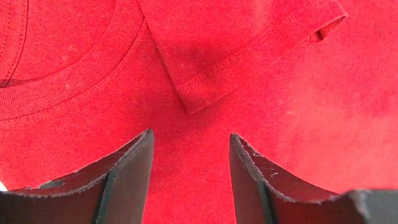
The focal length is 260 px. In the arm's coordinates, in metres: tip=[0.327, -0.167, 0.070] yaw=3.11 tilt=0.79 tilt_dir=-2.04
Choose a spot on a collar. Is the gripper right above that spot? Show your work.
Collar: pixel (69, 72)
Spot straight below the gripper: (165, 118)
Gap right in the picture ≈ -0.064 m
Gap up in the picture ≈ 0.035 m
Picture right, in the arm's axes = (cos(yaw), sin(yaw)) = (cos(3.11), sin(3.11)) = (-1.000, 0.032)
Picture up, in the arm's axes = (-sin(yaw), cos(yaw)) = (-0.032, -1.000)
Move = gap right × picture right + gap up × picture up = -0.064 × (-1.000, 0.032) + 0.035 × (-0.032, -1.000) = (0.063, -0.037) m
Target = tip + move = (0.327, -0.167) + (0.063, -0.037) = (0.390, -0.204) m
Length of the move = √(0.063² + (-0.037)²) = 0.073 m
Lined up (within 0.02 m)? 0.073 ≥ 0.02, so no
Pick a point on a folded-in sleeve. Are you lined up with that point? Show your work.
Folded-in sleeve: pixel (255, 19)
Spot straight below the gripper: (165, 118)
Gap right in the picture ≈ 0.065 m
Gap up in the picture ≈ 0.074 m
Picture right, in the arm's axes = (cos(yaw), sin(yaw)) = (cos(3.11), sin(3.11)) = (-1.000, 0.032)
Picture up, in the arm's axes = (-sin(yaw), cos(yaw)) = (-0.032, -1.000)
Move = gap right × picture right + gap up × picture up = 0.065 × (-1.000, 0.032) + 0.074 × (-0.032, -1.000) = (-0.067, -0.072) m
Target = tip + move = (0.327, -0.167) + (-0.067, -0.072) = (0.260, -0.239) m
Length of the move = √((-0.067)² + (-0.072)²) = 0.098 m
Lined up (within 0.02 m)? 0.098 ≥ 0.02, so no
